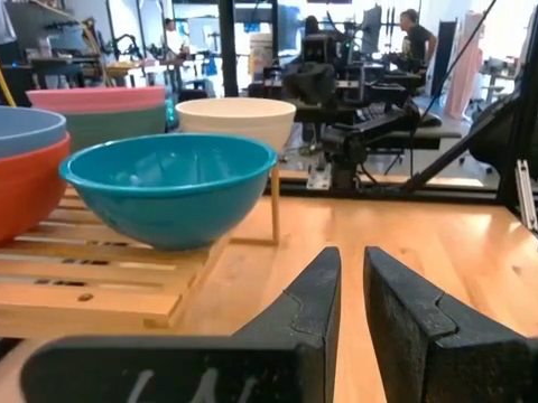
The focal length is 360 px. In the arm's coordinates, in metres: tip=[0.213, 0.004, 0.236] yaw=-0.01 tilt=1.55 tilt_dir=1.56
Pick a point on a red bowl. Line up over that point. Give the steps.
Red bowl: pixel (3, 195)
Spot straight below the gripper: below the image
Offset right in the image ~ -0.218 m
Offset up in the image ~ 0.127 m
Image right, in the arm's axes = (cos(yaw), sin(yaw)) = (cos(-0.01), sin(-0.01)) = (1.000, -0.010)
Image up, in the arm's axes = (-sin(yaw), cos(yaw)) = (0.010, 1.000)
Move = offset right * image right + offset up * image up = -0.218 * (1.000, -0.010) + 0.127 * (0.010, 1.000) = (-0.217, 0.129) m
New position = tip + move = (0.213, 0.004) + (-0.217, 0.129) = (-0.004, 0.133) m
Length of the move = sqrt((-0.217)**2 + 0.129**2) = 0.252 m
Lined up to begin with (within 0.02 m)? 0.252 >= 0.02, so no
